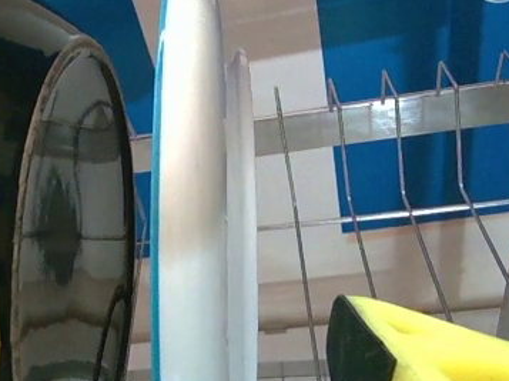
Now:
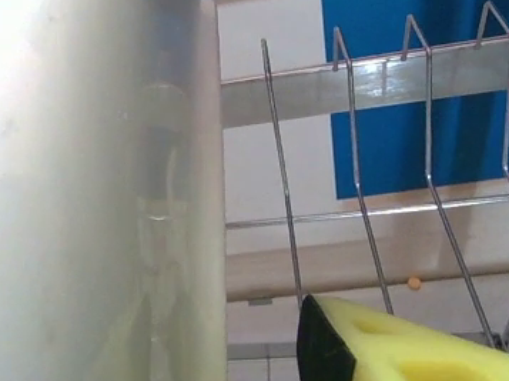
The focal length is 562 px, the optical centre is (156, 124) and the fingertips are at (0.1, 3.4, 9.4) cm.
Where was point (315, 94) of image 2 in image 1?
[317, 131]
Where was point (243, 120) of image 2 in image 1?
[262, 151]
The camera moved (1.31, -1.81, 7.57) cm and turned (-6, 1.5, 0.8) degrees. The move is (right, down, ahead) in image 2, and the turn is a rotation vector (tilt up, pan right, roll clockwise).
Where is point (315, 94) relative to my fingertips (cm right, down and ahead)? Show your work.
In image 1: (317, 131)
Lens distortion: small
Corrected for the turn = (317, 131) rotated by (6, -1.5, -0.8) degrees = (302, 70)
Parallax in y = 70 - 94 = -24 px
Pixels from centre = 70 - 124 = -54 px
Depth = (focal length · move down - pixels from centre · move ahead) / parallax = (562 · (-1.81) - (-54) · 7.57) / (-24) = (-1017.22 - (-408.78)) / (-24) = -608.44 / (-24) = 25.4 cm
Right of the camera = (x - centre x) · depth / focal length = (315 - 156) · 25.4 / 562 = 7.2 cm
Down from the camera = (y - centre y) · depth / focal length = (94 - 124) · 25.4 / 562 = -1.4 cm
Offset = (right, down, depth) - fingertips = (7.2, -1.4, 25.4) - (0.1, 3.4, 9.4) = (7.1, -4.8, 16.0) cm
Would the fingertips close on that exact spot? no
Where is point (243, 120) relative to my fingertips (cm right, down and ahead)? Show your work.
In image 1: (262, 151)
Lens distortion: small
Corrected for the turn = (262, 151) rotated by (6, -1.5, -0.8) degrees = (247, 91)
Parallax in y = 91 - 120 = -29 px
Pixels from centre = 91 - 124 = -33 px
Depth = (focal length · move down - pixels from centre · move ahead) / parallax = (562 · (-1.81) - (-33) · 7.57) / (-29) = (-1017.22 - (-249.81)) / (-29) = -767.41 / (-29) = 26.5 cm
Right of the camera = (x - centre x) · depth / focal length = (243 - 156) · 26.5 / 562 = 4.1 cm
Down from the camera = (y - centre y) · depth / focal length = (120 - 124) · 26.5 / 562 = -0.2 cm
Offset = (right, down, depth) - fingertips = (4.1, -0.2, 26.5) - (0.1, 3.4, 9.4) = (4.0, -3.6, 17.1) cm
Would the fingertips close on that exact spot? no
